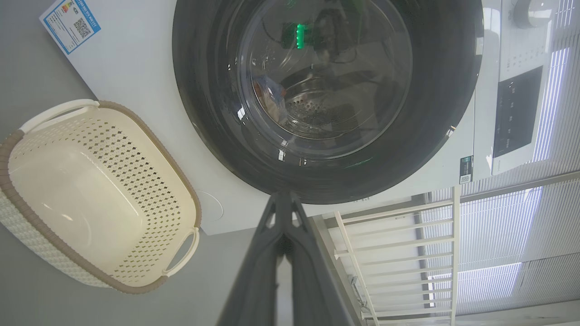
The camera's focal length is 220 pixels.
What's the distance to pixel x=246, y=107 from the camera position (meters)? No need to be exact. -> 0.42 meters
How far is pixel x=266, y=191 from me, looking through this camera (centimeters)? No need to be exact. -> 49 centimeters
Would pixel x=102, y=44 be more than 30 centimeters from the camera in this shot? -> Yes
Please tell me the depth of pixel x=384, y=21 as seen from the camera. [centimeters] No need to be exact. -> 33 centimeters
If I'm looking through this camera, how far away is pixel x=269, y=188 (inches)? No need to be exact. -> 19 inches
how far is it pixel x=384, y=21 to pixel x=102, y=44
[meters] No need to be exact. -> 0.49 meters
